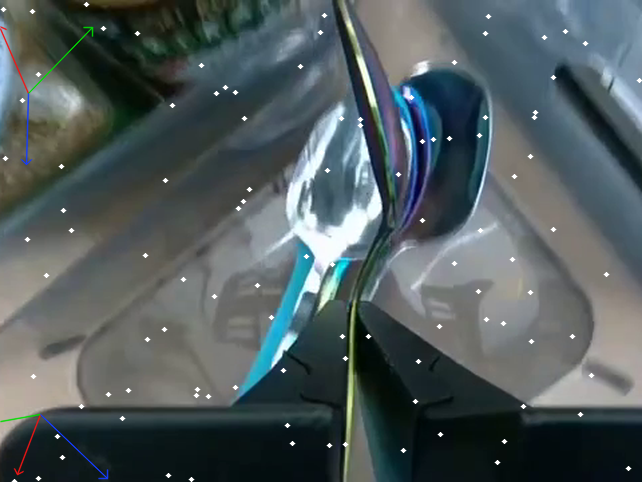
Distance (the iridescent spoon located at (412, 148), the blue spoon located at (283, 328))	2.8 in
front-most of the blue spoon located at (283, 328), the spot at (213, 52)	The spot at (213, 52)
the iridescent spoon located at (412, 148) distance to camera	5.1 in
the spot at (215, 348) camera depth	6.5 in
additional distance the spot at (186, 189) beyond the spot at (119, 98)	3.0 in
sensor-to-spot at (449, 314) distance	6.3 in
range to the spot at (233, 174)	6.5 in
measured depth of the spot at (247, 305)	6.5 in
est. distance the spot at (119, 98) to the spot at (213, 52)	0.9 in
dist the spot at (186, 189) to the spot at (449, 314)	4.3 in
